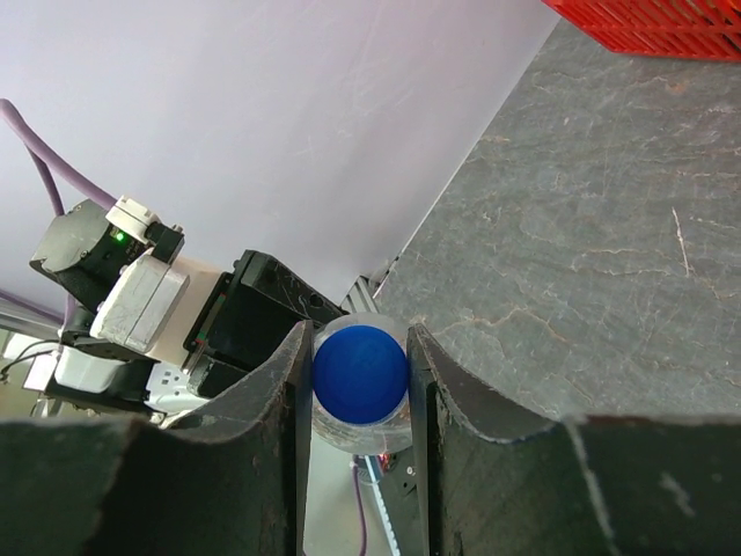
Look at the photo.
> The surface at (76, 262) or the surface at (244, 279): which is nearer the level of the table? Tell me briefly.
Of the surface at (76, 262) and the surface at (244, 279), the surface at (244, 279) is lower.
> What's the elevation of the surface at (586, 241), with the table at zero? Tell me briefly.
The surface at (586, 241) is 0 millimetres above the table.
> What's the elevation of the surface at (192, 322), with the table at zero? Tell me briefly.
The surface at (192, 322) is 329 millimetres above the table.
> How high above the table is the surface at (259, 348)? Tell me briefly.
The surface at (259, 348) is 287 millimetres above the table.
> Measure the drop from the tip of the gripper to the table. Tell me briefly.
The fingertips are 301 millimetres off the table.
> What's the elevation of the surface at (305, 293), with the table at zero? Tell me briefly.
Measured up from the table, the surface at (305, 293) is at 276 millimetres.
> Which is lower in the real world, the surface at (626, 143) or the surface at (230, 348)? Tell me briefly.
The one that's lower is the surface at (626, 143).
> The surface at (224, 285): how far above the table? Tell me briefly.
Relative to the table, the height of the surface at (224, 285) is 320 millimetres.
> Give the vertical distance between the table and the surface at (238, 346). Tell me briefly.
The surface at (238, 346) is 301 millimetres above the table.
